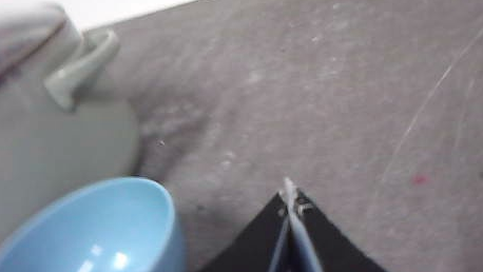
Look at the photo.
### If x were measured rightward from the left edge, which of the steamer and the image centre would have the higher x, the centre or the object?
the centre

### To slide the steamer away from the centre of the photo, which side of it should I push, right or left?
right

